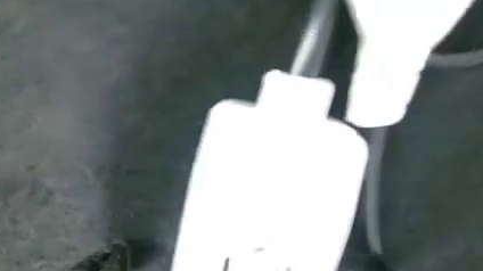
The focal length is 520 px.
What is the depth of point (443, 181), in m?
0.107
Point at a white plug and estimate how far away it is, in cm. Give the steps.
Location: (265, 233)
Opposite edges: (186, 199), (348, 235)
Size in pixels = √((348 - 186)² + (235 - 199)²) = 166 px
Actual size ≈ 3.0 cm
Depth = focal length · actual size / size in pixels = 520 · 3.0 / 166 = 9.4 cm
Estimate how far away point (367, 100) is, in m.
0.090
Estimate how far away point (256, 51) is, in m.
0.097
